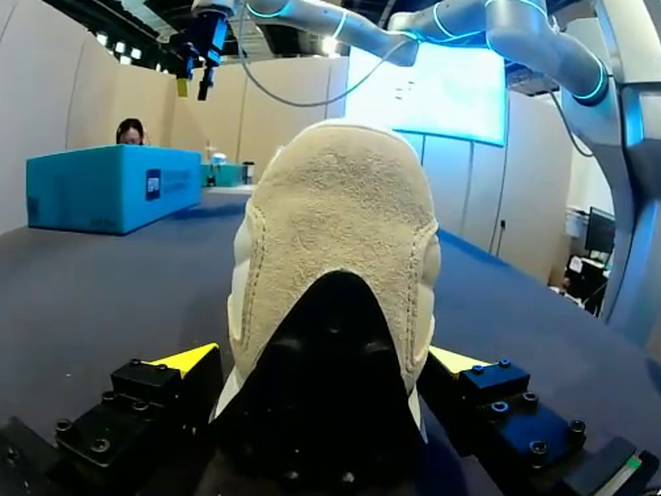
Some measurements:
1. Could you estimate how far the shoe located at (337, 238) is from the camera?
around 6.4 cm
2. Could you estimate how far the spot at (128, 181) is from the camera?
around 33.5 cm
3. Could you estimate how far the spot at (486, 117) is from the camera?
around 132.1 cm
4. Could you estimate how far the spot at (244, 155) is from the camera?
around 231.2 cm
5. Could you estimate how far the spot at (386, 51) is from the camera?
around 59.7 cm
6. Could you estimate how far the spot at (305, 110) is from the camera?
around 213.9 cm
